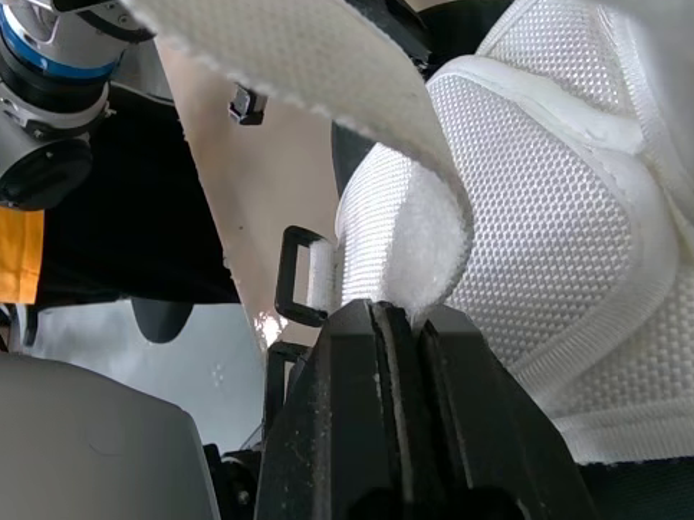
Q1. Please report how much more distance separates the camera from pixel [641, 435] than from pixel [440, 414].
A1. 2.4 cm.

Q2. What's the as-the-crow-flies distance from pixel [641, 435] to pixel [562, 115]?
A2. 5.7 cm.

Q3. Of pixel [563, 132] and pixel [131, 490], which one is farther from the camera?
A3. Pixel [131, 490].

Q4. Please give distance of pixel [563, 132] from pixel [517, 165].
A4. 1.1 cm.

Q5. What's the depth to pixel [520, 335]?
A5. 9.8 cm.

